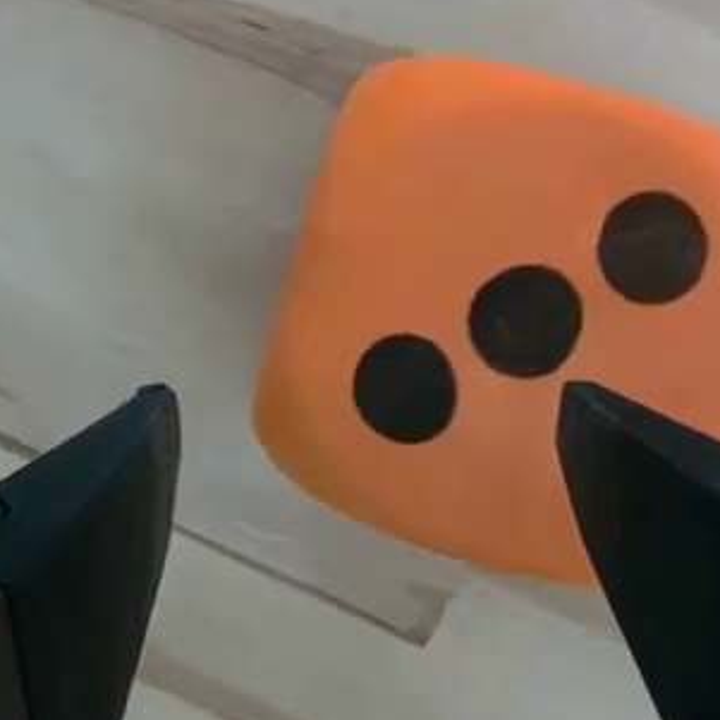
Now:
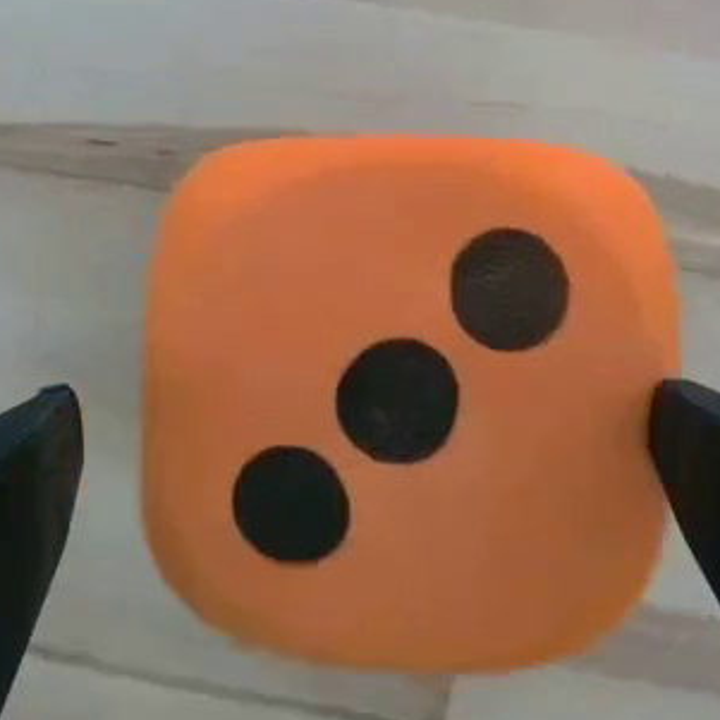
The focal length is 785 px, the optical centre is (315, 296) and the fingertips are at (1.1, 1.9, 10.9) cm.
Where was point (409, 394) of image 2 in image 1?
[536, 318]
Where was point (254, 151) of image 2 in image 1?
[446, 67]
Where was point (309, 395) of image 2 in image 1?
[449, 297]
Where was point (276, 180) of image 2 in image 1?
[470, 94]
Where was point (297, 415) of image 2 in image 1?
[433, 311]
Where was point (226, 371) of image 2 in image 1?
[386, 254]
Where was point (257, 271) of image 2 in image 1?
[433, 171]
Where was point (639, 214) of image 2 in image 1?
out of view
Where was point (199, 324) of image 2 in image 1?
[373, 206]
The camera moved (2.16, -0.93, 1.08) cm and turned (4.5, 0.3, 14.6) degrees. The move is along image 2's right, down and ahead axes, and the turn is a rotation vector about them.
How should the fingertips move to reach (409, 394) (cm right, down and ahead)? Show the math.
Same point in image 1: (536, 318)
Lens distortion: small
With the camera's turn undone = (536, 318) rotated by (-4.5, -0.3, -14.6) degrees = (538, 323)
Disparity in x = 538 − 409 = 129 px
Pixels from centre = 538 − 315 = 223 px
Depth = (focal length × move right − pixels from centre × move ahead) ÷ disparity = (785 × 2.16 − 223 × 1.08) ÷ 129 = (1695.6 − 240.84) ÷ 129 = 1454.76 ÷ 129 = 11.3 cm
Right of the camera = (x − centre x) × depth ÷ focal length = (409 − 315) × 11.3 ÷ 785 = 1.4 cm
Down from the camera = (y − centre y) × depth ÷ focal length = (394 − 296) × 11.3 ÷ 785 = 1.4 cm
Offset = (right, down, depth) − fingertips = (1.4, 1.4, 11.3) − (1.1, 1.9, 10.9) = (0.3, -0.5, 0.4) cm
Would closing now pinch that exact spot? maybe
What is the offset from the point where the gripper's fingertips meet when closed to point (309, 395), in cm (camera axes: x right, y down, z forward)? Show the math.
Same point in image 1: (449, 297)
Lens distortion: small
With the camera's turn undone = (449, 297) rotated by (-4.5, -0.3, -14.6) degrees = (449, 325)
Disparity in x = 449 − 309 = 140 px
Pixels from centre = 449 − 315 = 134 px
Depth = (focal length × move right − pixels from centre × move ahead) ÷ disparity = (785 × 2.16 − 134 × 1.08) ÷ 140 = (1695.6 − 144.72) ÷ 140 = 1550.88 ÷ 140 = 11.1 cm
Right of the camera = (x − centre x) × depth ÷ focal length = (309 − 315) × 11.1 ÷ 785 = -0.1 cm
Down from the camera = (y − centre y) × depth ÷ focal length = (395 − 296) × 11.1 ÷ 785 = 1.4 cm
Offset = (right, down, depth) − fingertips = (-0.1, 1.4, 11.1) − (1.1, 1.9, 10.9) = (-1.2, -0.5, 0.2) cm
Would closing now pinch that exact spot? yes
